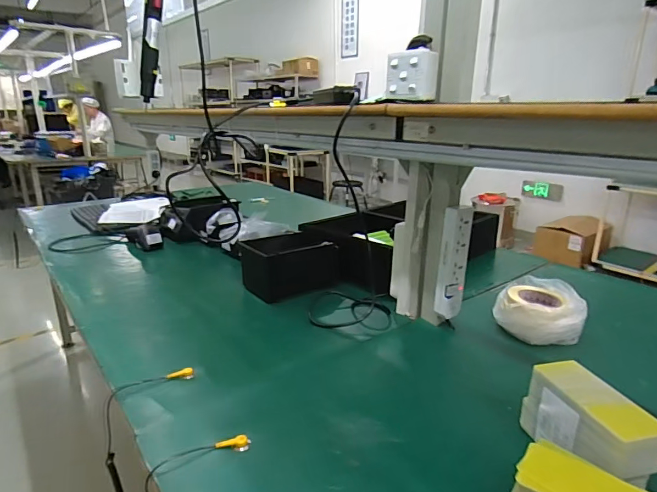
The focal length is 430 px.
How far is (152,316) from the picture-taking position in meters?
0.898

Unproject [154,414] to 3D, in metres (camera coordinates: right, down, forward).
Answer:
(-0.244, 0.235, 0.601)

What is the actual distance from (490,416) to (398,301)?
335 millimetres

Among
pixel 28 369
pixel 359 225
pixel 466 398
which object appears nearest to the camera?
pixel 466 398

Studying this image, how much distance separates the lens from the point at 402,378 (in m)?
0.723

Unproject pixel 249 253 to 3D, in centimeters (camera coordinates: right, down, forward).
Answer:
(-18.5, 1.9, 101.0)

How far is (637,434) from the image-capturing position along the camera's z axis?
0.466 meters

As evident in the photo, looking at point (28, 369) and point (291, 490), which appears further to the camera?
point (28, 369)

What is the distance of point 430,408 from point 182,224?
1081 mm

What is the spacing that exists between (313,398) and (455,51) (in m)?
0.617

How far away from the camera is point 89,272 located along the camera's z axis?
1309 millimetres

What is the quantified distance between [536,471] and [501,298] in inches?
19.90

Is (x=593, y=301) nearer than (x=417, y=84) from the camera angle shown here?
No

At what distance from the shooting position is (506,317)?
0.865 metres

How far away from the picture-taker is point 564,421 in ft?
1.738

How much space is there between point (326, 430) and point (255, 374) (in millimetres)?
182

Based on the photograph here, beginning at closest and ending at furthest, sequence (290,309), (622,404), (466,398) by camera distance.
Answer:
(622,404), (466,398), (290,309)

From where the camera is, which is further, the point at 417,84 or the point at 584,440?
the point at 417,84

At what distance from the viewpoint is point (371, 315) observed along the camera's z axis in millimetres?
906

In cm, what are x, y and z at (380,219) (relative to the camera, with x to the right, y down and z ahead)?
(13.9, -7.0, 115.3)

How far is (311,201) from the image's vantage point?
84.64 inches

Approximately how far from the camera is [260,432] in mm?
604

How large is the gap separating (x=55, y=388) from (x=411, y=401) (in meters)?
1.800
